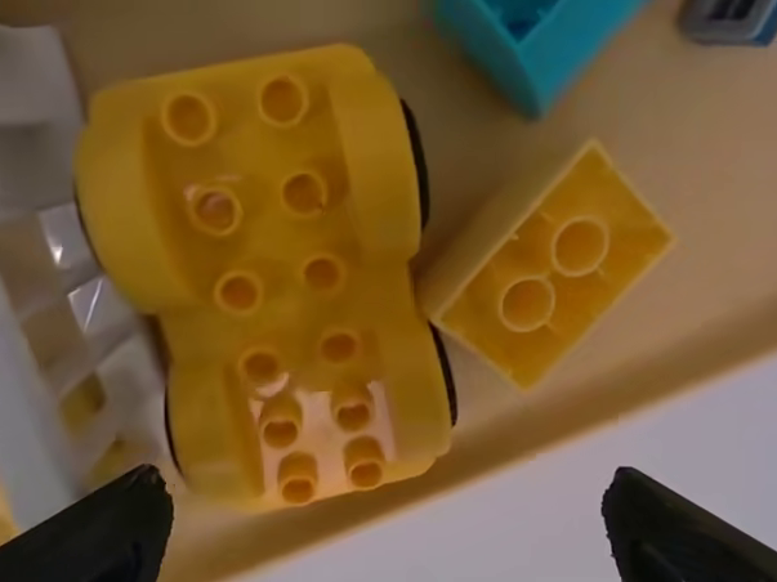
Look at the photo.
### Gripper fingertips — closer to the yellow block at 549,265 or the teal block at 534,44?
The yellow block

